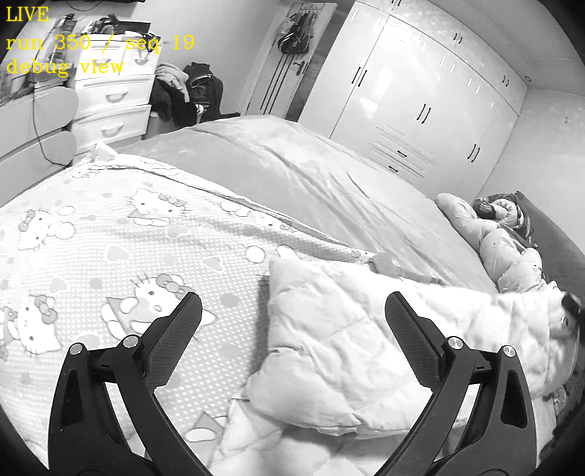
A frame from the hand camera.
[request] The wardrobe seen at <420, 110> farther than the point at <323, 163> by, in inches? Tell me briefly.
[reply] I'd say 38.8 inches.
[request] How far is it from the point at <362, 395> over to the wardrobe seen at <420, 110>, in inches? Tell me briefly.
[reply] About 104.2 inches apart.
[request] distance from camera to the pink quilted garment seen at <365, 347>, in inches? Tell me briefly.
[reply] I'd estimate 8.0 inches.
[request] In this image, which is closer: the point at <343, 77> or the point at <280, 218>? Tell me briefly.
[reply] That's the point at <280, 218>.
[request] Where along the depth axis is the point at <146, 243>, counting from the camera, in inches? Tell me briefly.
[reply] That's 10.2 inches.
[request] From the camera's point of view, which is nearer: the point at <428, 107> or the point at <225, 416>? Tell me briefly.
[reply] The point at <225, 416> is the nearer one.
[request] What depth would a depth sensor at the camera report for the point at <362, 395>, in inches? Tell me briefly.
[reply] About 6.2 inches.
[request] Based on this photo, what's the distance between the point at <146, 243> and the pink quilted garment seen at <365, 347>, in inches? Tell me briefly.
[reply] Approximately 11.7 inches.
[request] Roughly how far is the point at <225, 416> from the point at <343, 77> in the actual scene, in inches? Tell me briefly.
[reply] Straight line: 103.1 inches.
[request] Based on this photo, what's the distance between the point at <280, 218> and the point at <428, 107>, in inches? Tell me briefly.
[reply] Roughly 97.2 inches in a straight line.
